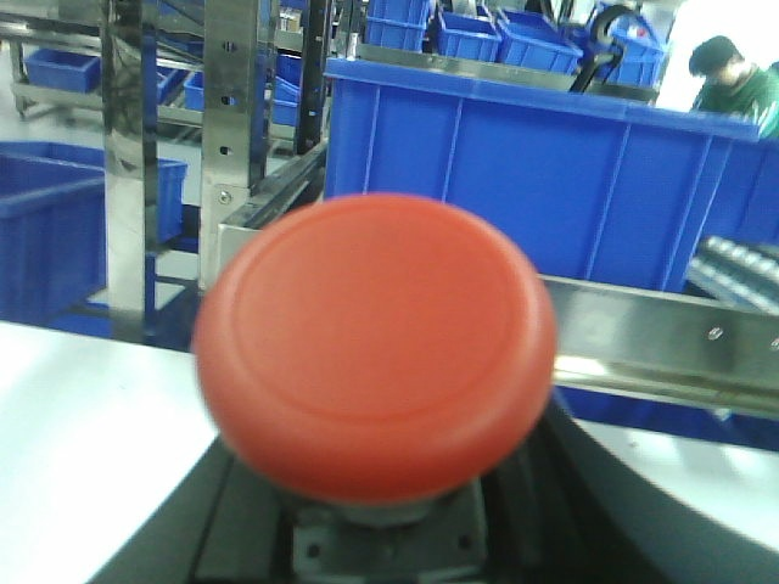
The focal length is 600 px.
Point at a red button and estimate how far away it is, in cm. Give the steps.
Position in the image: (374, 340)
Edges: (195, 349), (554, 349)
Size in the image = 554 - 195 = 359 px
Real size ≈ 4.4 cm
Depth = focal length · real size / size in the image = 600 · 4.4 / 359 = 7.4 cm
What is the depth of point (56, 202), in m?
0.71
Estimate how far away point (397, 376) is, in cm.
7.1
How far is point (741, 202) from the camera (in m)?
1.00
